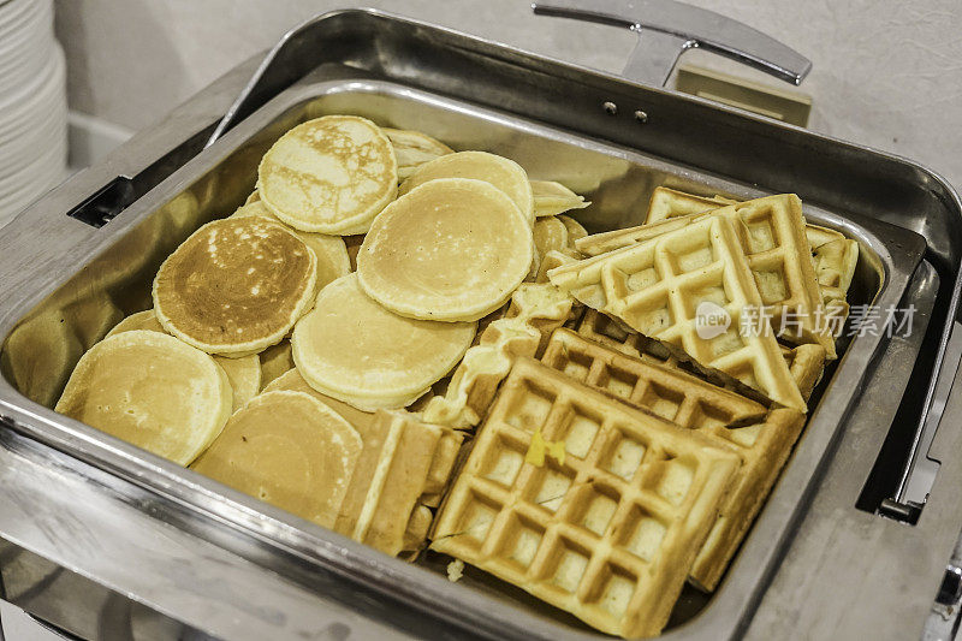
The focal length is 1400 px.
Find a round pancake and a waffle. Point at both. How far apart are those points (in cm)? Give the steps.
Round pancake: pixel (373, 349), depth ≈ 67.2 cm
Waffle: pixel (586, 503), depth ≈ 59.8 cm
Difference in the image plane ≈ 11.6 cm
Depth difference = 67.2 − 59.8 = 7.4 cm
Straight-line distance = √(difference in the image plane² + depth difference²) = √(11.6² + 7.4²) = 13.8 cm
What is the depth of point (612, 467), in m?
0.60
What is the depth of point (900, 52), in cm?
82.1
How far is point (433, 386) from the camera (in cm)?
68.1
